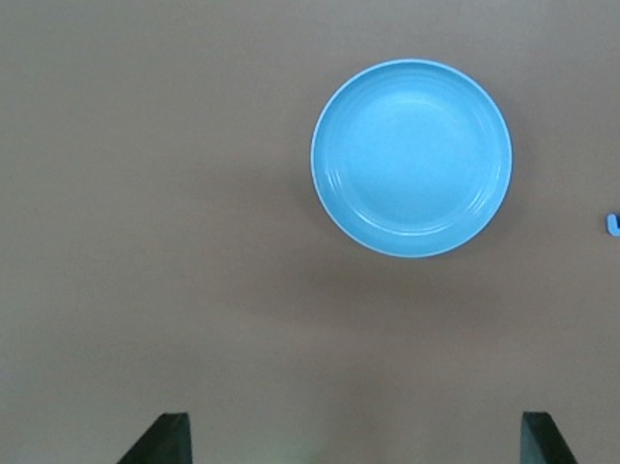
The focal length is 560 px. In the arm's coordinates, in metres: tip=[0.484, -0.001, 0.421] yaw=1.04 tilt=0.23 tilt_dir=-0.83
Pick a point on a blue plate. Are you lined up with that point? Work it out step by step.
Blue plate: at (412, 140)
Going straight down, the gripper lands at: (411, 147)
Error right in the image ≈ 0.001 m
Error up in the image ≈ 0.006 m
Image right, in the arm's axes = (cos(yaw), sin(yaw)) = (cos(1.04), sin(1.04)) = (0.506, 0.862)
Image up, in the arm's axes = (-sin(yaw), cos(yaw)) = (-0.862, 0.506)
Move = error right × image right + error up × image up = 0.001 × (0.506, 0.862) + 0.006 × (-0.862, 0.506) = (-0.005, 0.004) m
Goal = tip + move = (0.484, -0.001) + (-0.005, 0.004) = (0.479, 0.003) m
Distance to move = √((-0.005)² + 0.004²) = 0.006 m
Lined up (within 0.02 m)? 0.006 < 0.02, so yes
